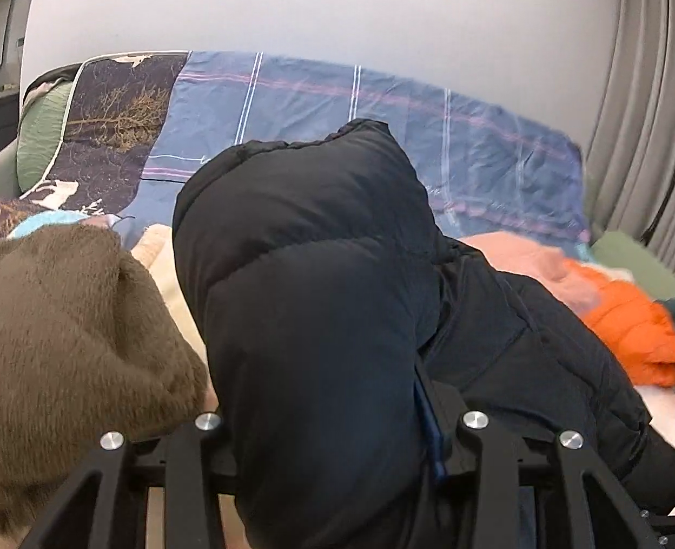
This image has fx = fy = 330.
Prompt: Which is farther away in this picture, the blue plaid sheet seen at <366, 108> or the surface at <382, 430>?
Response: The blue plaid sheet seen at <366, 108>.

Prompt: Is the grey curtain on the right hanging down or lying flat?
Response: Hanging down

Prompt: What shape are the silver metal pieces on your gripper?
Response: They are round.

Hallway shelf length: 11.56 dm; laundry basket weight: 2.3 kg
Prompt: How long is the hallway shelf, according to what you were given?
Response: The hallway shelf is 11.56 dm long.

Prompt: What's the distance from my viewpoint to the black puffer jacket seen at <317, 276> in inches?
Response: 3 inches.

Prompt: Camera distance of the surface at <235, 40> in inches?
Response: 35 inches.

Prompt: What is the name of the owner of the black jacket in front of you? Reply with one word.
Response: Unknown

